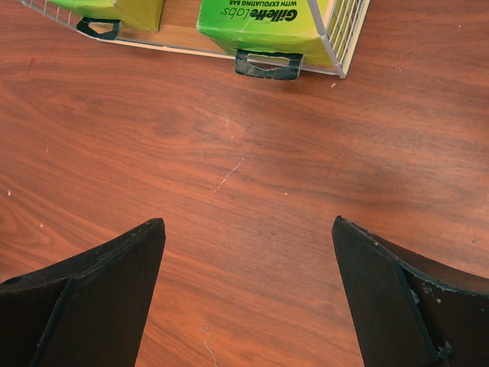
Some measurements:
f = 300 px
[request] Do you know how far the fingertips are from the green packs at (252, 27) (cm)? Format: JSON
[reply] {"answer_cm": 13.6}
